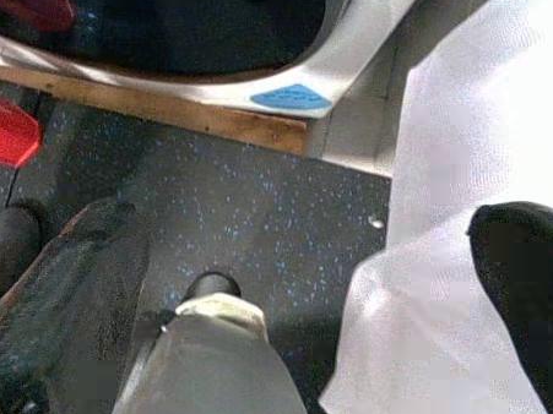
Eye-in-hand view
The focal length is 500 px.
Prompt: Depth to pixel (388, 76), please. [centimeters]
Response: Close to 81.3 cm.

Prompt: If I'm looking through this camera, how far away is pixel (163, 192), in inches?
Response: It's about 24.4 in away.

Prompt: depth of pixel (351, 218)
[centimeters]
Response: Its depth is about 63.1 cm.

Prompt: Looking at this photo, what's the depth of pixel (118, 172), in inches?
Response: Looks like 24.3 in.

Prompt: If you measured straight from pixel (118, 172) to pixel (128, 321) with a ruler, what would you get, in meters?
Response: Roughly 0.568 m.

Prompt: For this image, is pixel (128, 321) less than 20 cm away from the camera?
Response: Yes

